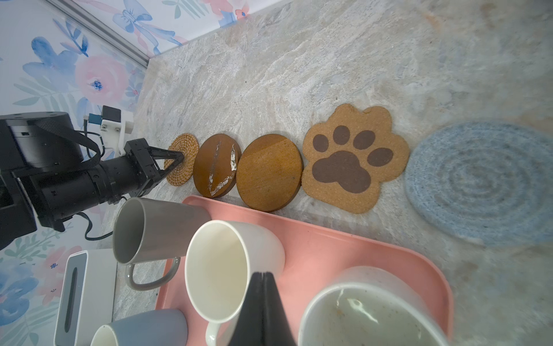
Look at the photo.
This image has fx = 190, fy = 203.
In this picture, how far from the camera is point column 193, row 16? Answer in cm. It's 46.4 centimetres away.
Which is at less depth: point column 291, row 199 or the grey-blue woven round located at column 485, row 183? The grey-blue woven round located at column 485, row 183, by the look of it.
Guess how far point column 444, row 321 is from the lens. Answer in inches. Close to 6.3 inches.
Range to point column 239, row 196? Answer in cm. It's 31.6 centimetres away.
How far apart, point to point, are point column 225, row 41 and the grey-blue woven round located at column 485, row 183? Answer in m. Roughly 0.466 metres.
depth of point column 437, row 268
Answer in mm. 177 millimetres, roughly.
